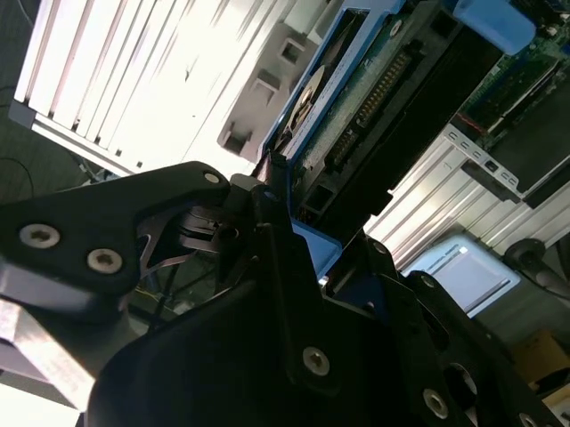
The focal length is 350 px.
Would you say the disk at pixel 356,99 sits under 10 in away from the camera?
yes
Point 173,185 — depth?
Estimated at 4.0 in.
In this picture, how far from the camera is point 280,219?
I'd estimate 4.3 in.
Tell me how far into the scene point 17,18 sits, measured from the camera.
Close to 48.9 in.
